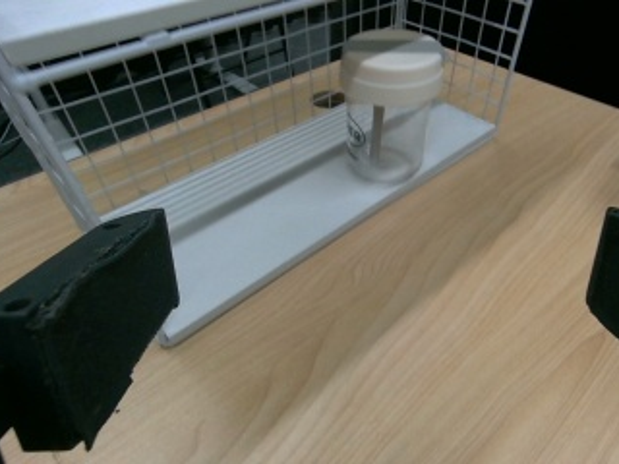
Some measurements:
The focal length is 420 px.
estimated width of the round lid (mm): 76
the round lid camera depth (mm): 311
